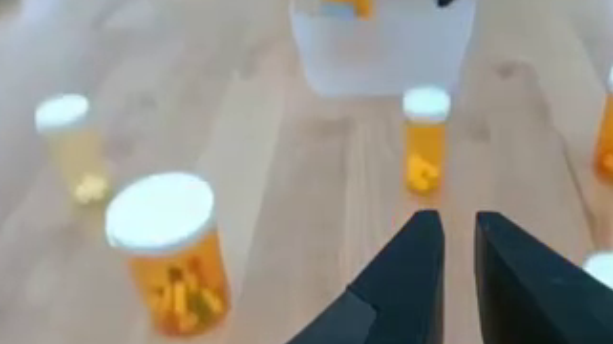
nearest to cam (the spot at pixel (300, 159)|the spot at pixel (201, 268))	The spot at pixel (201, 268)
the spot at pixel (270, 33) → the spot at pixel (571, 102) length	25.3 centimetres
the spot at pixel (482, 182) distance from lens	36.5 centimetres
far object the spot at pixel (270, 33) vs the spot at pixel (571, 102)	The spot at pixel (270, 33)
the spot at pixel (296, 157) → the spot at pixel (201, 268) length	13.2 centimetres
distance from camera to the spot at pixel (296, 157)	39.8 centimetres
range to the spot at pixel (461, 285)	31.0 centimetres
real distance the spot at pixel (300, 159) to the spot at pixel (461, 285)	13.7 centimetres
